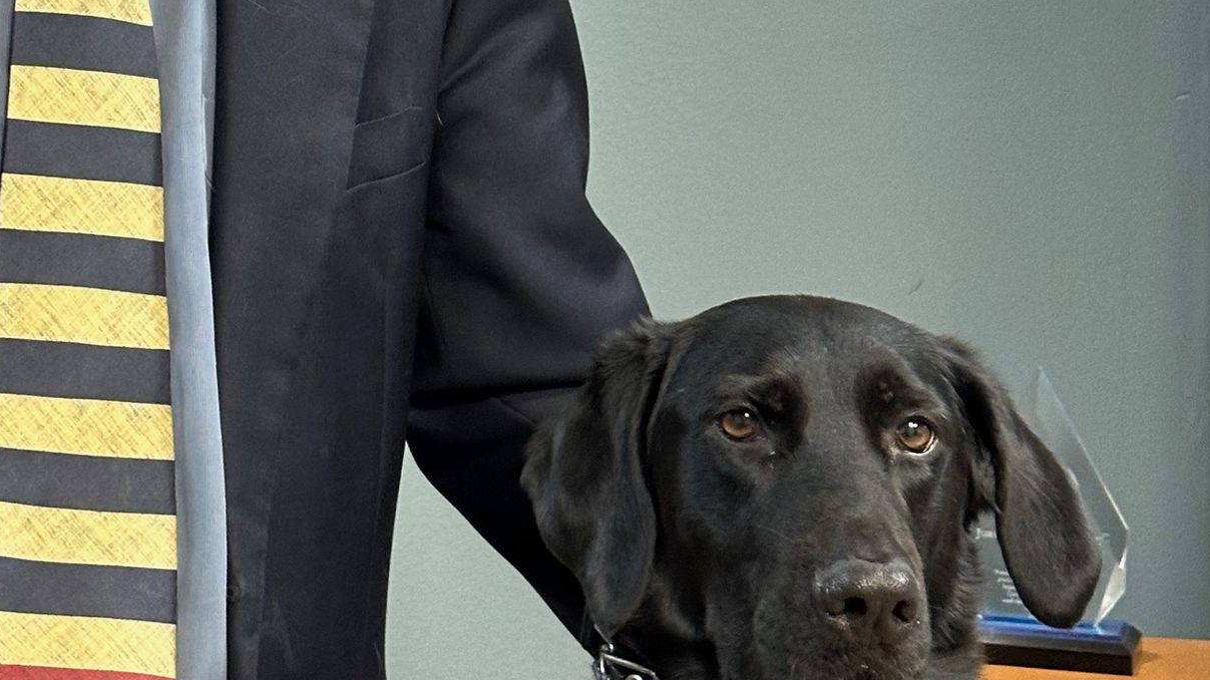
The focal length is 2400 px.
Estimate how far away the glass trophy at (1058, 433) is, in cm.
183.4
